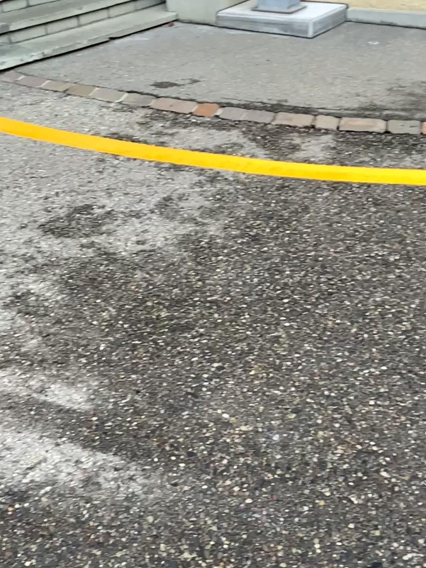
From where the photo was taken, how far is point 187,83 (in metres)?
4.45

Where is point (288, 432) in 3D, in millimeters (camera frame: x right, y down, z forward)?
(209, 415, 1957)

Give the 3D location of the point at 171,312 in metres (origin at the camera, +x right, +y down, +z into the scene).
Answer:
(-0.14, 0.10, 2.44)

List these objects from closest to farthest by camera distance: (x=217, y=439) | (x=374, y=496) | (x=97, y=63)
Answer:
(x=374, y=496) → (x=217, y=439) → (x=97, y=63)

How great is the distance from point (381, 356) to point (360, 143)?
67.0 inches

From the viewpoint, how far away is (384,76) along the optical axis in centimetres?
445

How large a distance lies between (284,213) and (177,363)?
1067 millimetres

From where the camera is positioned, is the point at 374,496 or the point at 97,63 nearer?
the point at 374,496

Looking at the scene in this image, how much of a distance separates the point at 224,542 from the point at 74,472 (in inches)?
18.0

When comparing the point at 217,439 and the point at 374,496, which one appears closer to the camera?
the point at 374,496

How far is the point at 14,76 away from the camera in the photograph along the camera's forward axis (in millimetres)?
4689

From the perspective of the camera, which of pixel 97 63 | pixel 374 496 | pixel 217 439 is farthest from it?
pixel 97 63

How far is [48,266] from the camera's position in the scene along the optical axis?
2.72 meters

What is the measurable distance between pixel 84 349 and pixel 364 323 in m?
0.93

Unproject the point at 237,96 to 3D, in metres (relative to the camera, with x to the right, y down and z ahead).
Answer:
(0.15, -1.11, 4.21)

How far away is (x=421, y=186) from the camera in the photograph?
319cm

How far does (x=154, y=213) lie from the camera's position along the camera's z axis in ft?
10.1

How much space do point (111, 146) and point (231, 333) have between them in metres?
1.69

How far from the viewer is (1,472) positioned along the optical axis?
6.16 feet

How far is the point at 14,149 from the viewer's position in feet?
12.2

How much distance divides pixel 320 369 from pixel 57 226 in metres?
1.38

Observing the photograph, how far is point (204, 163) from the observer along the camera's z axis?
3495mm
